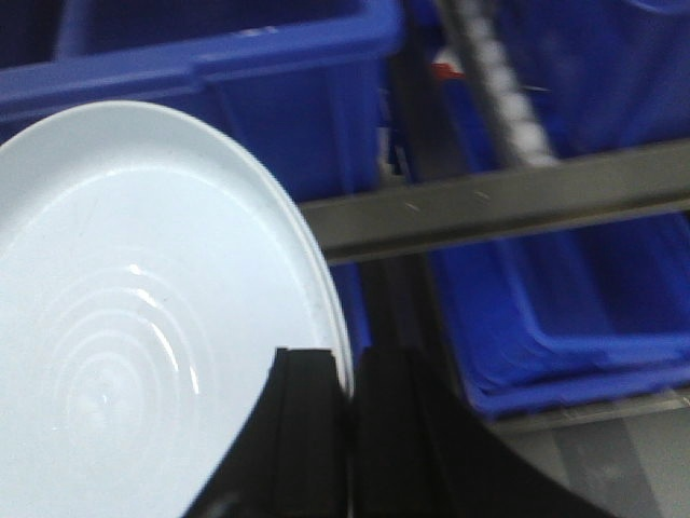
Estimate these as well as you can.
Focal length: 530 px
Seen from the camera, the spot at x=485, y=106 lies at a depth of 49.2 centimetres.
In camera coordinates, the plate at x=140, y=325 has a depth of 14.4 centimetres.
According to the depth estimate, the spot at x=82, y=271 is 15.4 centimetres from the camera.
